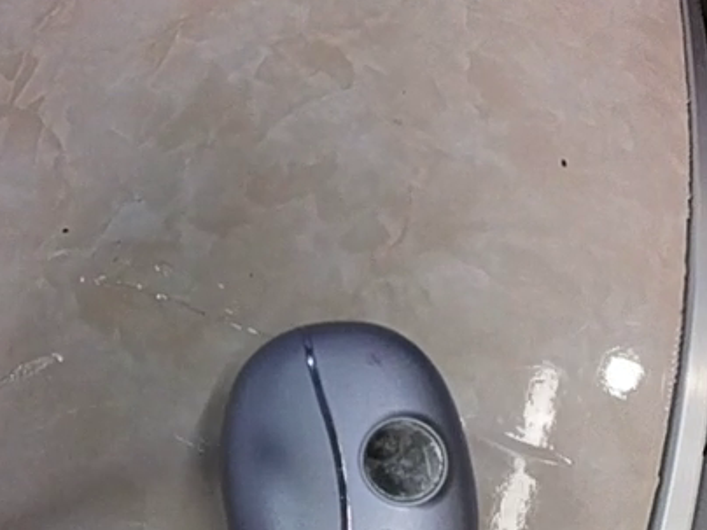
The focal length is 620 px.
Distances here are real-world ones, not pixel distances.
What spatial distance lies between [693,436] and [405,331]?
81 mm

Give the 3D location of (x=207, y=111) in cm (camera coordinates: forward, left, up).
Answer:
(17.4, 4.2, 4.6)

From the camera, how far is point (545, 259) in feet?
0.524

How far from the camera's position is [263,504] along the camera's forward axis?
4.00 inches

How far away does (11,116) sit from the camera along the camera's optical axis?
17.0 centimetres

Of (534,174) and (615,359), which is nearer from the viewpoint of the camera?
(615,359)

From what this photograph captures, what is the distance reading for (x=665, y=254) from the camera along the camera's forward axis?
0.542 feet

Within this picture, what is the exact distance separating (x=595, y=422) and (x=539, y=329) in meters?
0.027

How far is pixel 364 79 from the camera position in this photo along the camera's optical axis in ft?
0.609

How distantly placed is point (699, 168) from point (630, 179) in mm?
31

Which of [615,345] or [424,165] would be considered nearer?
[615,345]

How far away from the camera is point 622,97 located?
195mm

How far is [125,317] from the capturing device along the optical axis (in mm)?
141

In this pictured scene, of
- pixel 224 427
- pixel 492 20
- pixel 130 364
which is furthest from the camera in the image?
pixel 492 20

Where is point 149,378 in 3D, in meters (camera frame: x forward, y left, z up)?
(0.134, 0.047, -0.026)

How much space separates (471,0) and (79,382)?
18.3 cm

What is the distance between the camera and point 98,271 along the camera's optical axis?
14.6 centimetres

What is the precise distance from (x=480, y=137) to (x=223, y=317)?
0.092 m

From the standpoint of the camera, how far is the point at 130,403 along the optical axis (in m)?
0.131

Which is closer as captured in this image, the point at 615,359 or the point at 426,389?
the point at 426,389

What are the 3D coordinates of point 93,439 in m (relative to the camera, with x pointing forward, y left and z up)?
(0.126, 0.058, -0.039)

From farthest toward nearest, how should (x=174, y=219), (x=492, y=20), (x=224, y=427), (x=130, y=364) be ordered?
(x=492, y=20)
(x=174, y=219)
(x=130, y=364)
(x=224, y=427)
